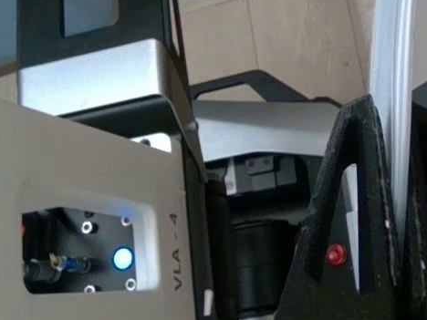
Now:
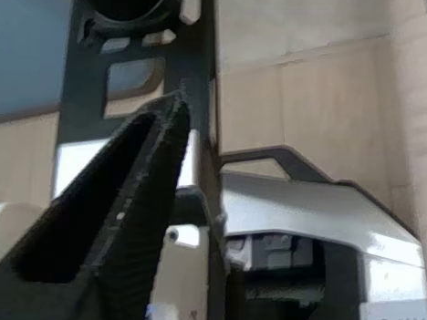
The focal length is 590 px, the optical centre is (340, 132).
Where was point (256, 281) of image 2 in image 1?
[245, 209]
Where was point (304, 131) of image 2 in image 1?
[277, 58]
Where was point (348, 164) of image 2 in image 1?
[325, 83]
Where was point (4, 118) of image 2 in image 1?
out of view
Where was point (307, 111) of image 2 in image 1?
[279, 39]
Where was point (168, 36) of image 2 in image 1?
out of view
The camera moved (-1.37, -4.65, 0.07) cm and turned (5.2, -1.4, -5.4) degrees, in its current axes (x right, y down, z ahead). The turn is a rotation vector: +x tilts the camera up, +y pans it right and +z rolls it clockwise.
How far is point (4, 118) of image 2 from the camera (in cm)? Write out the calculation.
Match in image 1: out of view, so can't triangulate
Estimated depth: about 138.1 cm
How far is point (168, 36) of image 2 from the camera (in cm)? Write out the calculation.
Match in image 1: out of view, so can't triangulate
Estimated depth: about 57.2 cm
